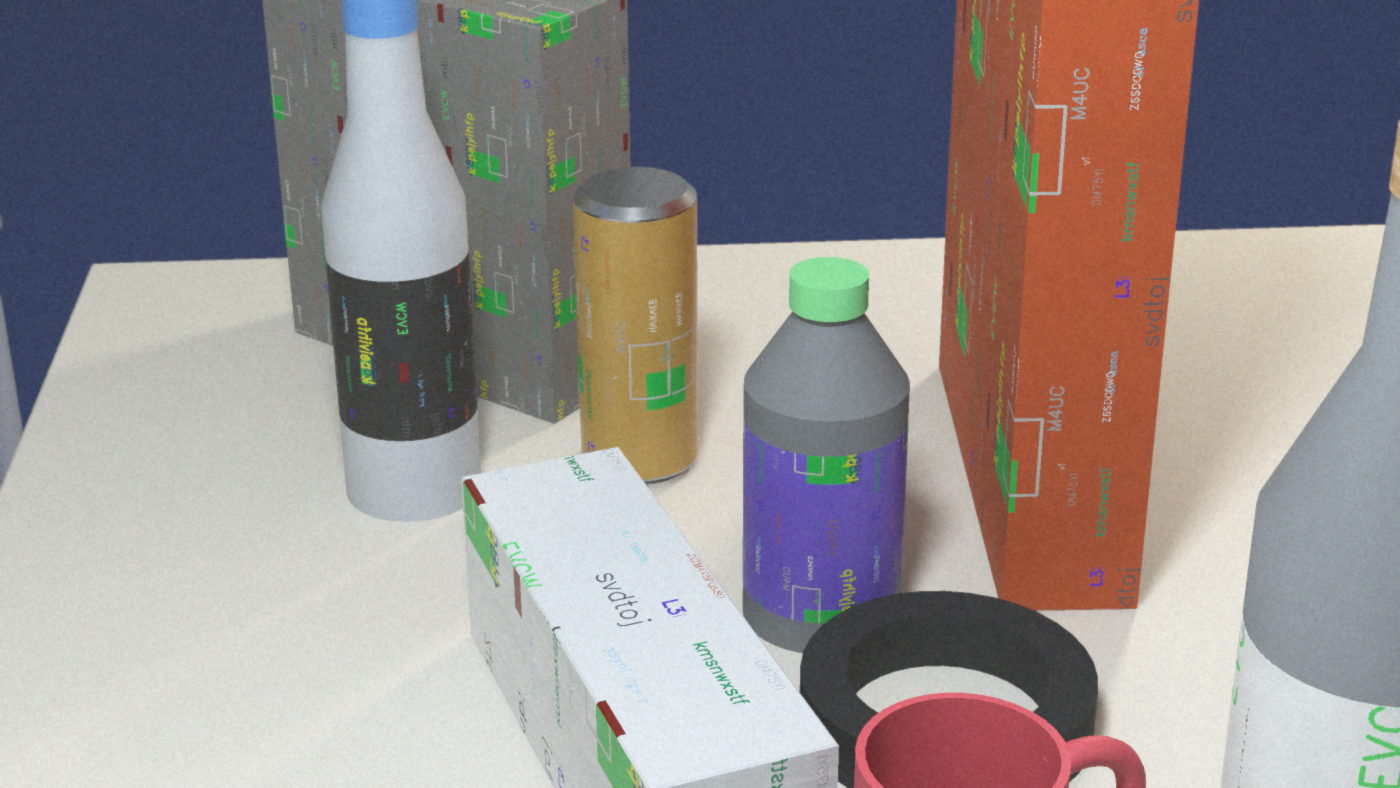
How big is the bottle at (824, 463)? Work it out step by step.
Real span: about 14.5 cm
Endpoints: (820, 626), (830, 257)
Span in pixels = sqrt((830 - 820)^2 + (626 - 257)^2) = 369 px
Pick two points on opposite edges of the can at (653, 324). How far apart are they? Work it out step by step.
Real span: about 5.2 cm
Endpoints: (577, 326), (697, 324)
Span in pixels = sqrt((697 - 577)^2 + (326 - 324)^2) = 120 px
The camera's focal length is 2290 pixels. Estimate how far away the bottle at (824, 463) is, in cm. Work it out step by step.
Distance from the camera = focal length * real span / span in pixels = 2290 * 14.5 / 369 = 90.0 cm
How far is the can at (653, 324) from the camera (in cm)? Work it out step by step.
Distance from the camera = focal length * real span / span in pixels = 2290 * 5.2 / 120 = 99.2 cm
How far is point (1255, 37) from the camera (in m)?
3.583
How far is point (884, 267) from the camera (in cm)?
122.3
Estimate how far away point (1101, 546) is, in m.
0.914
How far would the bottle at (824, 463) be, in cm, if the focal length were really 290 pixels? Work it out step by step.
Distance from the camera = focal length * real span / span in pixels = 290 * 14.5 / 369 = 11.4 cm
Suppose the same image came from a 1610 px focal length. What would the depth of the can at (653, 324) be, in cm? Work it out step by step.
Distance from the camera = focal length * real span / span in pixels = 1610 * 5.2 / 120 = 69.8 cm
